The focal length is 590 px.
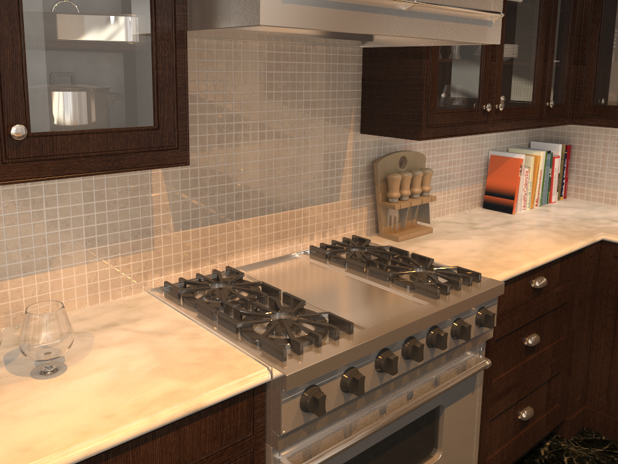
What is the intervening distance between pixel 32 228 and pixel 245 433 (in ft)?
2.50

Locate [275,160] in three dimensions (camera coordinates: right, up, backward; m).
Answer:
(-0.12, 0.25, -2.04)

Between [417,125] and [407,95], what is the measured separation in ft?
0.39

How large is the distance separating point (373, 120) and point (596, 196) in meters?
1.59

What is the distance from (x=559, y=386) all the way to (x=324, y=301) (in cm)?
137

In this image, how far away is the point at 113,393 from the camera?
128 centimetres

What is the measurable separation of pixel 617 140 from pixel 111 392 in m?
2.76

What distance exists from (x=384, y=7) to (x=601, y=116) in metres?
1.80

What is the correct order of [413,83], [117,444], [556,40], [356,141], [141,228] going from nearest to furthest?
1. [117,444]
2. [141,228]
3. [413,83]
4. [356,141]
5. [556,40]

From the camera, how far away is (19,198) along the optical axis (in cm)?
152

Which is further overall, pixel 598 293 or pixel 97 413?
pixel 598 293

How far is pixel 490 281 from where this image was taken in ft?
6.28

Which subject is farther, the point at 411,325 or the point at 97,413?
the point at 411,325

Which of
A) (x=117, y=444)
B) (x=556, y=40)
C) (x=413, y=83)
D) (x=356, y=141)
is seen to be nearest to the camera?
(x=117, y=444)

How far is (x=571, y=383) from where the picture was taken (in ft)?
8.59

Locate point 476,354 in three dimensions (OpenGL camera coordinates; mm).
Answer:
(555, -402, -1987)

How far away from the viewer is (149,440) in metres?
1.22

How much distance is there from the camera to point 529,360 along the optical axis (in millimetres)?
2307

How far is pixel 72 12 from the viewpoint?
1.22 metres

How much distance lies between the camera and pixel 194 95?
1777 mm

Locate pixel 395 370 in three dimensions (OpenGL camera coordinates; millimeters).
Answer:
(227, -358, -1568)

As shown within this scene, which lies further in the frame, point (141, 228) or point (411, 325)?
point (141, 228)

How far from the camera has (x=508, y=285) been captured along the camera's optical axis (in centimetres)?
208
